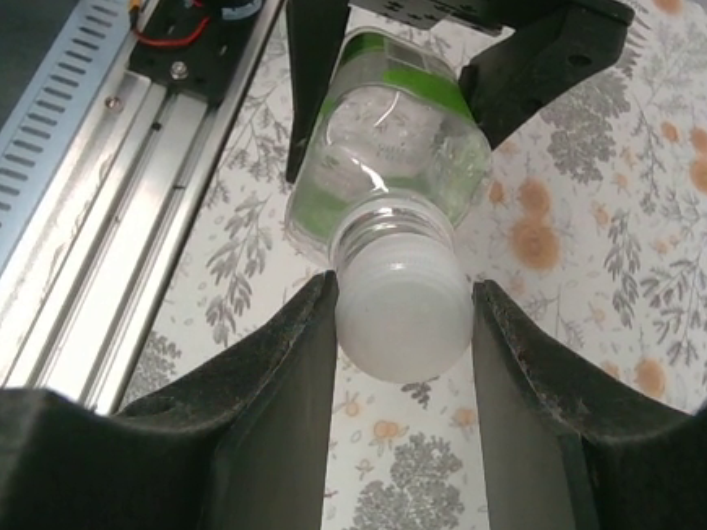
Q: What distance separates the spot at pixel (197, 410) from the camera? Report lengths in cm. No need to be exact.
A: 8 centimeters
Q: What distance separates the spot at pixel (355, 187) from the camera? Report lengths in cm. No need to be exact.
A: 19 centimeters
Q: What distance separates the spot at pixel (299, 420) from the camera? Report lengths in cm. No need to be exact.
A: 10 centimeters
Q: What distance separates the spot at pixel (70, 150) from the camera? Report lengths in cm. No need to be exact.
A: 44 centimeters
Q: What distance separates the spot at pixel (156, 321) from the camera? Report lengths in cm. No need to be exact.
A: 42 centimeters
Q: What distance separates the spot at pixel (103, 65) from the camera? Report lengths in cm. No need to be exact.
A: 46 centimeters
